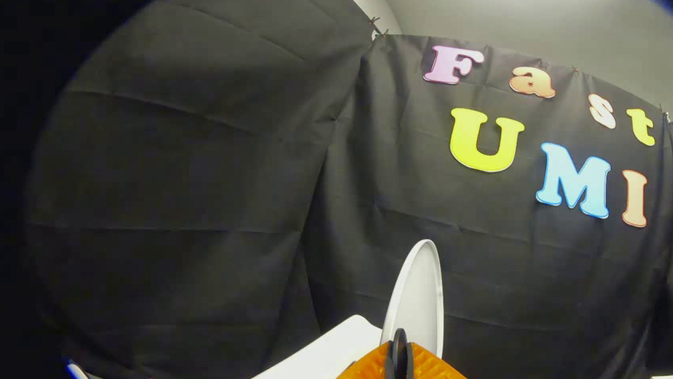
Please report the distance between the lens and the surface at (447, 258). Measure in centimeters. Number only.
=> 91.9
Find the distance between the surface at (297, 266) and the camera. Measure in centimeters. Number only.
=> 103.7
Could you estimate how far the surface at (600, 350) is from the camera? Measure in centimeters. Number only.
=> 48.3
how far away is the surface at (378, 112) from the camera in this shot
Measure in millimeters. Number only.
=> 1174
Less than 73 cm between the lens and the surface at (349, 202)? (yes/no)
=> no
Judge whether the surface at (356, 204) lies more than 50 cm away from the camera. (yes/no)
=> yes
